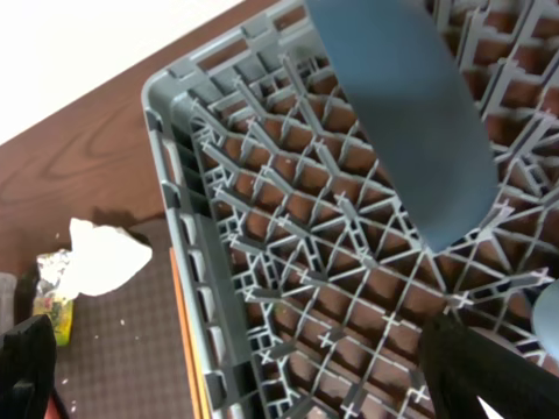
distance camera to the spot at pixel <73, 199> = 547 millimeters
measured depth of the spot at pixel <464, 158> = 197 millimeters
more distant of the spot at pixel <490, 303> / the spot at pixel <373, 19> = The spot at pixel <490, 303>
depth at the spot at pixel <372, 28> = 178 millimeters
the spot at pixel <464, 158> ↔ the spot at pixel <353, 208> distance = 179 millimeters
